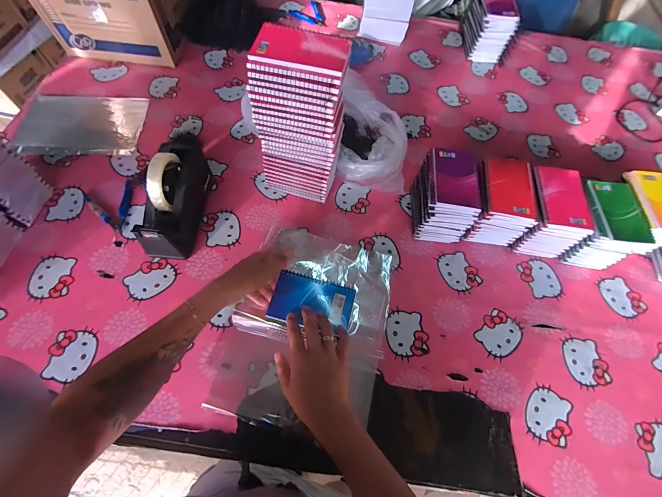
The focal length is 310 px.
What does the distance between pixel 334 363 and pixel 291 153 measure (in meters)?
0.365

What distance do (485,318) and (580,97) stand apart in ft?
2.510

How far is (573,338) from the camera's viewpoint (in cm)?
57.9

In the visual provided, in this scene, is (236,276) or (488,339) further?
(488,339)

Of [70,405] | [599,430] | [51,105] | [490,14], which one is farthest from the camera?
[490,14]

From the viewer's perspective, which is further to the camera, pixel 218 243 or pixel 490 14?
pixel 490 14

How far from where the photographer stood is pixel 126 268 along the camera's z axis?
58.5 cm

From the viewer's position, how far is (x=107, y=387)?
0.346 meters

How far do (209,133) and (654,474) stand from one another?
1.044 meters

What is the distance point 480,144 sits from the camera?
78.6 cm

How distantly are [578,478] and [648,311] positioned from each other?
0.355 metres

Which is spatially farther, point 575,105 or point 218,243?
point 575,105

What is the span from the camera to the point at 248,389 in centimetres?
50.7

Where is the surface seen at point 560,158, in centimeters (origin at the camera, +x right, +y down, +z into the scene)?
(57.0, -22.3, 78.1)

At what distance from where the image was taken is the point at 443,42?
3.181ft

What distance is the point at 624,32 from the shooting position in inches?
63.73

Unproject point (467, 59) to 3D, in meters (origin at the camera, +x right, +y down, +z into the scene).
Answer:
(0.410, -0.565, 0.940)

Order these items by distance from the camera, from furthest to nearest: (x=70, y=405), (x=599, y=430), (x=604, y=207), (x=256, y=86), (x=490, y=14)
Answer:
(x=490, y=14) → (x=604, y=207) → (x=599, y=430) → (x=256, y=86) → (x=70, y=405)

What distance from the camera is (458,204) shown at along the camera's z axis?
54.0 cm

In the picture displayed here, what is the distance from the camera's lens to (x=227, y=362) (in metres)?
0.519

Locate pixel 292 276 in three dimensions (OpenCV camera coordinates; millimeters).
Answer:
(-64, 47, 529)

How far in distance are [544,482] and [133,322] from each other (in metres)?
0.703

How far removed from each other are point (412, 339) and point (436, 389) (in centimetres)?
8.6
